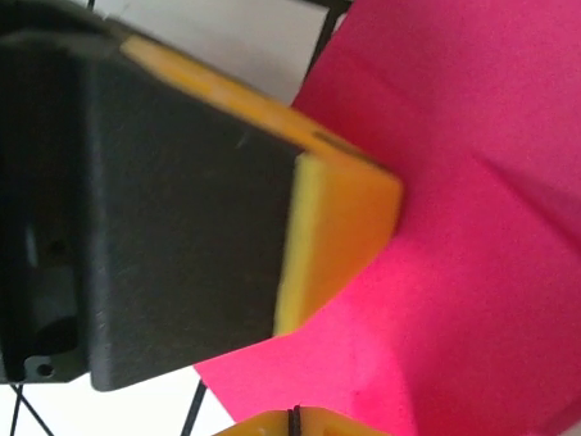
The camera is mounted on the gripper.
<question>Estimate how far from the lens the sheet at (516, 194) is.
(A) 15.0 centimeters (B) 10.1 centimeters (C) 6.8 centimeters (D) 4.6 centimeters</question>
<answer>(B) 10.1 centimeters</answer>
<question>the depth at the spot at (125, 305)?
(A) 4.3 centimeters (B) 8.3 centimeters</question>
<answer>(B) 8.3 centimeters</answer>
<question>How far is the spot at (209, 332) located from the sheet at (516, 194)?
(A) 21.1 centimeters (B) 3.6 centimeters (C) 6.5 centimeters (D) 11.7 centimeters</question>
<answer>(C) 6.5 centimeters</answer>
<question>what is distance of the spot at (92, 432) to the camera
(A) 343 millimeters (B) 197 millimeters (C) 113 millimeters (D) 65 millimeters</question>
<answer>(B) 197 millimeters</answer>
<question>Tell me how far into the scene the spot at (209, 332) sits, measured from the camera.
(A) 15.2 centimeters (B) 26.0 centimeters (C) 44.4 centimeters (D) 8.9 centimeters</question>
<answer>(D) 8.9 centimeters</answer>
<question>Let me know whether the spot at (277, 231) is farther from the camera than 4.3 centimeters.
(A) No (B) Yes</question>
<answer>(B) Yes</answer>
